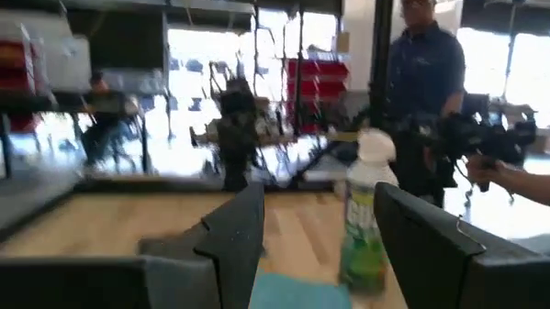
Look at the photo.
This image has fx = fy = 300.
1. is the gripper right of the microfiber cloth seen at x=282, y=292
Yes.
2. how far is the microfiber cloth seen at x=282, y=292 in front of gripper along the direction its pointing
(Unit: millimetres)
180 mm.
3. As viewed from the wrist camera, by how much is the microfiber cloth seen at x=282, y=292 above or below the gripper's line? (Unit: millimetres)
233 mm down.
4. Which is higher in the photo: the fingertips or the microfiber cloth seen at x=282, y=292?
The fingertips.
